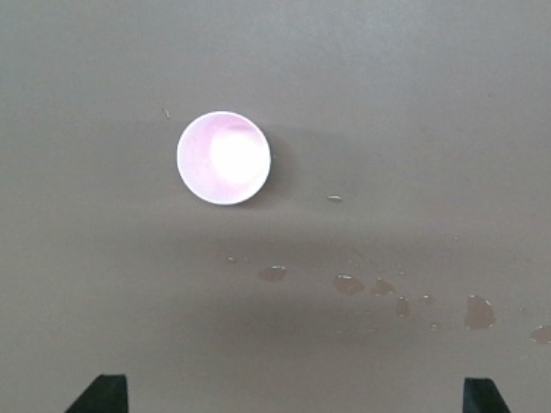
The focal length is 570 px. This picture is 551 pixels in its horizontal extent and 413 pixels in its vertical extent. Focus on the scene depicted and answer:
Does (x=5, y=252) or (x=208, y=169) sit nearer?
(x=208, y=169)

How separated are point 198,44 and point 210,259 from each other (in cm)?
20.8

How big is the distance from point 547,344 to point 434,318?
0.119 m

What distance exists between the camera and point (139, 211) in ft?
1.877

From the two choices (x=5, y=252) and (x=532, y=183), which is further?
(x=5, y=252)

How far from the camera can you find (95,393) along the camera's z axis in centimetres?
14.3

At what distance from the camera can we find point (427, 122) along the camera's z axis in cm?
52.8

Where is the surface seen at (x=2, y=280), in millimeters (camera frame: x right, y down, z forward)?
(-271, 73, 599)

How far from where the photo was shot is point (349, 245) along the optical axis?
0.557m

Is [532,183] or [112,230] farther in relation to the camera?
[112,230]

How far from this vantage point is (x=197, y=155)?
51.4 cm

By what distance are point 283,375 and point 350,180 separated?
8.31 inches

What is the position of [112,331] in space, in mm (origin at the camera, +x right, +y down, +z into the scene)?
(-163, 125, 598)

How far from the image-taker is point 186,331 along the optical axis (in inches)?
23.23

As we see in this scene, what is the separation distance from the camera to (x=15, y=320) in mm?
606

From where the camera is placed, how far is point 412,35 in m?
0.515

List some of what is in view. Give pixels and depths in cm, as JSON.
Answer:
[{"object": "cup", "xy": [224, 158], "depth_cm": 54.6}]

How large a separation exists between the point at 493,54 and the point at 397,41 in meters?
0.091
